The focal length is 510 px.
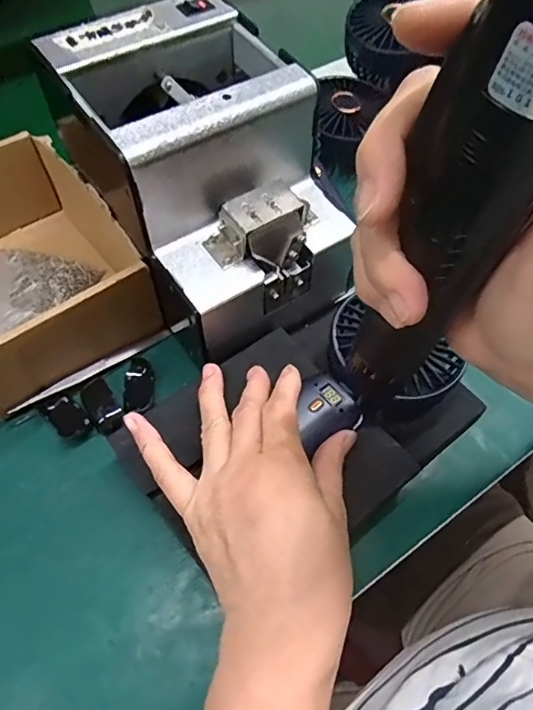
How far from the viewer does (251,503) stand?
237mm

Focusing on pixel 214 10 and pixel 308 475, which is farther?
pixel 214 10

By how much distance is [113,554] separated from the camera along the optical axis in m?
0.305

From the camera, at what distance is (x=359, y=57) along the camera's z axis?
0.484m

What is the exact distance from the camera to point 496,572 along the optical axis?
1.433 feet

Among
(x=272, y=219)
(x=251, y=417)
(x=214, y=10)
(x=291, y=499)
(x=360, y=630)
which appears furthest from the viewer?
(x=360, y=630)

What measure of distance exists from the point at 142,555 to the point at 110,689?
0.071 metres

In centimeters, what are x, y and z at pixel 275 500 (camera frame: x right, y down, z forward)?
(0.4, 6.8, 23.2)

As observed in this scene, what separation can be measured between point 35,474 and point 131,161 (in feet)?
0.667

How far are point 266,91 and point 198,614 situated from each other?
0.995ft

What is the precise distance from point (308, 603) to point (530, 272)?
0.159 m

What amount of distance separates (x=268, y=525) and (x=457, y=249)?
142mm

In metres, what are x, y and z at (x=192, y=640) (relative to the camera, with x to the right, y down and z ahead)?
(-0.043, 0.164, 0.281)

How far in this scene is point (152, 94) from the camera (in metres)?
0.350

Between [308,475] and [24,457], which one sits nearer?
[308,475]

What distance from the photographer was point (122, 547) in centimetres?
30.7

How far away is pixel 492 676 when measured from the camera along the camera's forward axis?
0.876 feet

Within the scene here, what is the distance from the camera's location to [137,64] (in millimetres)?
328

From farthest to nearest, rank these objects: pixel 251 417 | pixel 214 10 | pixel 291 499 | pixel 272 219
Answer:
pixel 214 10
pixel 272 219
pixel 251 417
pixel 291 499

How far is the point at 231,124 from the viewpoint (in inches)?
11.53

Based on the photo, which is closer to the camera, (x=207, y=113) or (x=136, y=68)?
(x=207, y=113)

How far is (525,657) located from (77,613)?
25.4 centimetres

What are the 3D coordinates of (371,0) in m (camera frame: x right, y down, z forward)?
(0.095, -0.316, 0.482)
